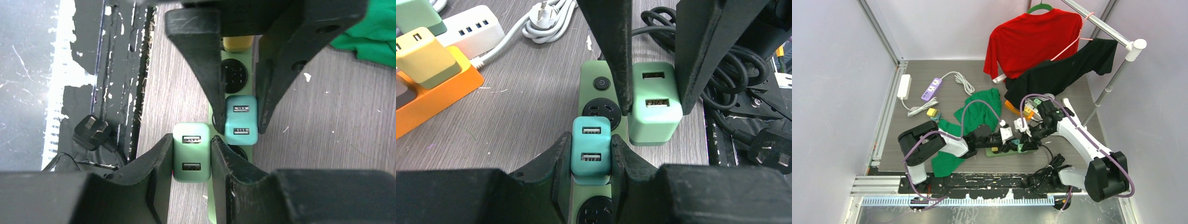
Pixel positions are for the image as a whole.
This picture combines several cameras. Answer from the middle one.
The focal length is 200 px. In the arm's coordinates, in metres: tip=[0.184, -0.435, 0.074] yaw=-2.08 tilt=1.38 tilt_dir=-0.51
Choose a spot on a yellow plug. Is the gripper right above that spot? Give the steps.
Yellow plug: at (424, 56)
Where the gripper would land: (590, 137)
Error right in the picture ≈ -0.151 m
Error up in the picture ≈ 0.077 m
Picture right, in the arm's axes = (cos(yaw), sin(yaw)) = (cos(-2.08), sin(-2.08)) = (-0.487, -0.873)
Picture up, in the arm's axes = (-sin(yaw), cos(yaw)) = (0.873, -0.487)
Move = error right * picture right + error up * picture up = -0.151 * (-0.487, -0.873) + 0.077 * (0.873, -0.487) = (0.141, 0.094) m
New position = tip + move = (0.184, -0.435) + (0.141, 0.094) = (0.325, -0.341) m
Distance to move = sqrt(0.141^2 + 0.094^2) = 0.169 m
Lined up (within 0.02 m)? 0.169 >= 0.02, so no
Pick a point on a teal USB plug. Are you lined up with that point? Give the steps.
Teal USB plug: at (591, 151)
Where the gripper would land: (590, 137)
Error right in the picture ≈ 0.000 m
Error up in the picture ≈ -0.017 m
Picture right, in the arm's axes = (cos(yaw), sin(yaw)) = (cos(-2.08), sin(-2.08)) = (-0.487, -0.873)
Picture up, in the arm's axes = (-sin(yaw), cos(yaw)) = (0.873, -0.487)
Move = error right * picture right + error up * picture up = 0.000 * (-0.487, -0.873) + (-0.017) * (0.873, -0.487) = (-0.015, 0.008) m
New position = tip + move = (0.184, -0.435) + (-0.015, 0.008) = (0.169, -0.427) m
Distance to move = sqrt((-0.015)^2 + 0.008^2) = 0.017 m
Lined up (within 0.02 m)? 0.017 < 0.02, so yes
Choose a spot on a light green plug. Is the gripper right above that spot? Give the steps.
Light green plug: at (655, 102)
Where the gripper would land: (590, 137)
Error right in the picture ≈ 0.036 m
Error up in the picture ≈ 0.001 m
Picture right, in the arm's axes = (cos(yaw), sin(yaw)) = (cos(-2.08), sin(-2.08)) = (-0.487, -0.873)
Picture up, in the arm's axes = (-sin(yaw), cos(yaw)) = (0.873, -0.487)
Move = error right * picture right + error up * picture up = 0.036 * (-0.487, -0.873) + 0.001 * (0.873, -0.487) = (-0.017, -0.032) m
New position = tip + move = (0.184, -0.435) + (-0.017, -0.032) = (0.167, -0.467) m
Distance to move = sqrt((-0.017)^2 + (-0.032)^2) = 0.036 m
Lined up (within 0.02 m)? 0.036 >= 0.02, so no
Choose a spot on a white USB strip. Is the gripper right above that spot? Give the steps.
White USB strip: at (475, 28)
Where the gripper would land: (590, 137)
Error right in the picture ≈ -0.145 m
Error up in the picture ≈ 0.159 m
Picture right, in the arm's axes = (cos(yaw), sin(yaw)) = (cos(-2.08), sin(-2.08)) = (-0.487, -0.873)
Picture up, in the arm's axes = (-sin(yaw), cos(yaw)) = (0.873, -0.487)
Move = error right * picture right + error up * picture up = -0.145 * (-0.487, -0.873) + 0.159 * (0.873, -0.487) = (0.209, 0.049) m
New position = tip + move = (0.184, -0.435) + (0.209, 0.049) = (0.393, -0.386) m
Distance to move = sqrt(0.209^2 + 0.049^2) = 0.215 m
Lined up (within 0.02 m)? 0.215 >= 0.02, so no
